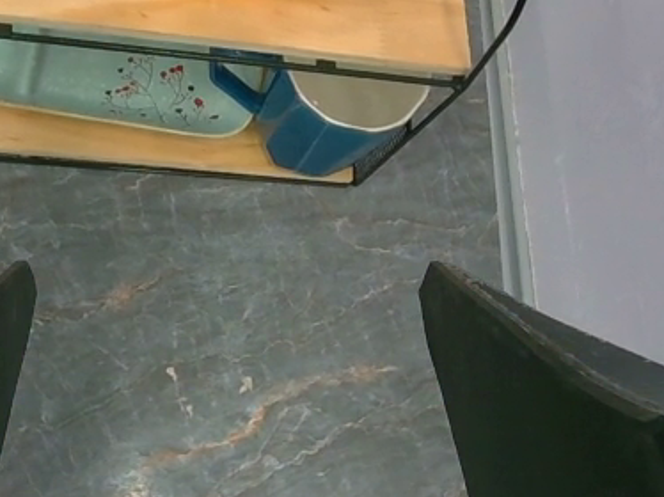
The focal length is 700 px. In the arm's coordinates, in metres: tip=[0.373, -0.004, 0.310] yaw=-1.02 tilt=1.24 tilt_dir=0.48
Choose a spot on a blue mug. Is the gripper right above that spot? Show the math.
Blue mug: pixel (318, 119)
Where the gripper would land: (133, 386)
Error right in the picture: about 0.082 m
Error up in the picture: about 0.124 m
Picture right, in the arm's axes = (cos(yaw), sin(yaw)) = (cos(-1.02), sin(-1.02)) = (0.523, -0.852)
Picture up, in the arm's axes = (-sin(yaw), cos(yaw)) = (0.852, 0.523)
Move = error right * picture right + error up * picture up = 0.082 * (0.523, -0.852) + 0.124 * (0.852, 0.523) = (0.149, -0.005) m
Target = tip + move = (0.373, -0.004) + (0.149, -0.005) = (0.522, -0.009) m
Length of the move = sqrt(0.149^2 + (-0.005)^2) = 0.149 m
Lined up (within 0.02 m)? 0.149 >= 0.02, so no
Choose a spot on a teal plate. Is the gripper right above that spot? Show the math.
Teal plate: pixel (157, 93)
Where the gripper would land: (133, 386)
Error right in the picture: about 0.006 m
Error up in the picture: about 0.183 m
Picture right, in the arm's axes = (cos(yaw), sin(yaw)) = (cos(-1.02), sin(-1.02)) = (0.523, -0.852)
Picture up, in the arm's axes = (-sin(yaw), cos(yaw)) = (0.852, 0.523)
Move = error right * picture right + error up * picture up = 0.006 * (0.523, -0.852) + 0.183 * (0.852, 0.523) = (0.159, 0.091) m
Target = tip + move = (0.373, -0.004) + (0.159, 0.091) = (0.532, 0.087) m
Length of the move = sqrt(0.159^2 + 0.091^2) = 0.183 m
Lined up (within 0.02 m)? 0.183 >= 0.02, so no
